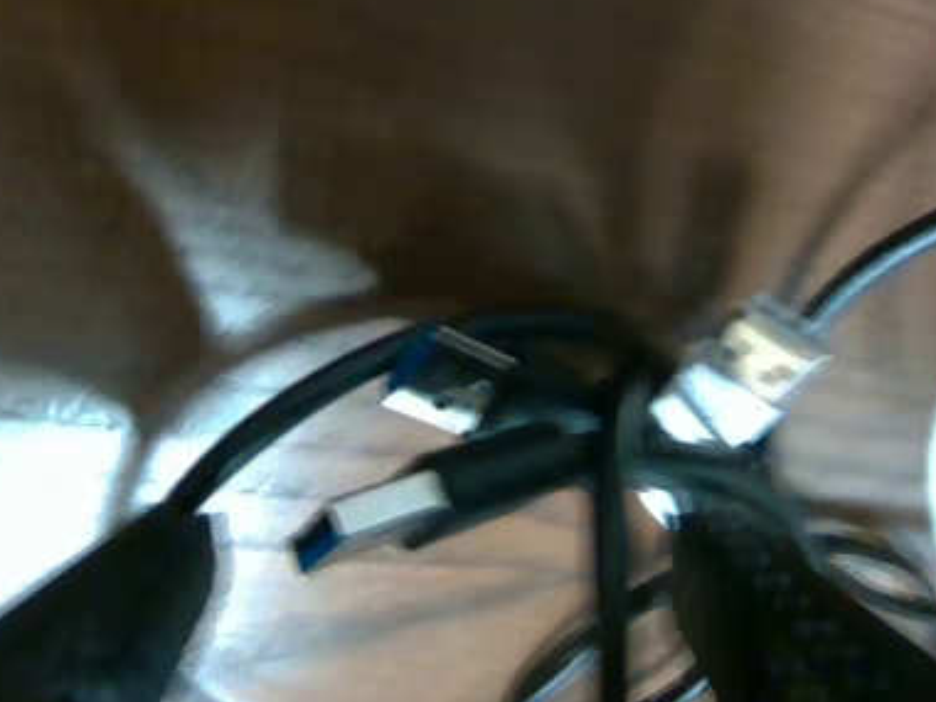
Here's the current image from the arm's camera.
Question: One statement says the silver plug at pixel 745,368 is right of the image centre; another says it is left. Which should be accepted, the first or the second?
Answer: the first

Question: If a strip of tape covers one side edge of the picture far enough to hide the blue-tipped USB plug at pixel 387,518 but not the silver plug at pixel 745,368, which edge is it on: left or right?
Answer: left

Question: Starting a slow upward pan at the bottom of the picture, which would a viewer see before the other: the silver plug at pixel 745,368 or the blue-tipped USB plug at pixel 387,518?
Answer: the blue-tipped USB plug

